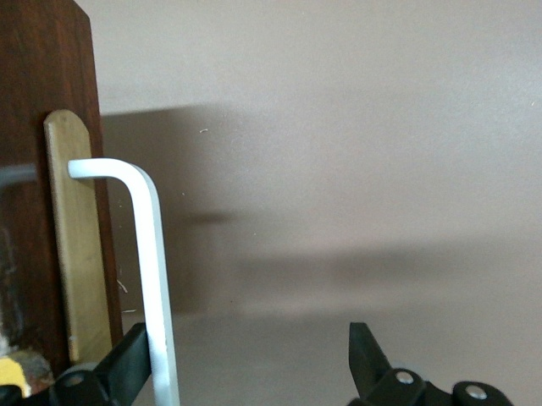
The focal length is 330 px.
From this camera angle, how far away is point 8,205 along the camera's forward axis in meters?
0.117

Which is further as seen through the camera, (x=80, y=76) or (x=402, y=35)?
(x=402, y=35)

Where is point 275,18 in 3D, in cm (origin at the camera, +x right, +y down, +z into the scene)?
(0.2, -15.5, 26.8)

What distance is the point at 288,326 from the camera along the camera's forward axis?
0.284 m

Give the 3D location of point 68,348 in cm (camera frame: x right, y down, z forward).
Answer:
(-8.5, 5.8, 13.4)

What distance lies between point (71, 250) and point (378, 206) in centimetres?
22.2

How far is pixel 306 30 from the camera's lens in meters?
0.268

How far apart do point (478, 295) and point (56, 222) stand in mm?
309

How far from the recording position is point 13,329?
0.115 m

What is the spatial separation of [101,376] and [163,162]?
193 millimetres

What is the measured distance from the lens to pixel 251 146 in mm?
275

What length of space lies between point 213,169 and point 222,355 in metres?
0.162

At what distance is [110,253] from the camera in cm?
16.7

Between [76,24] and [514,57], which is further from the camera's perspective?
[514,57]

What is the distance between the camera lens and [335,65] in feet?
0.885

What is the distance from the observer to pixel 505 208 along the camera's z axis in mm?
273

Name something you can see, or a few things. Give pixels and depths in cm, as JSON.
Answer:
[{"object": "handle", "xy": [157, 280], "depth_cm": 13.8}]
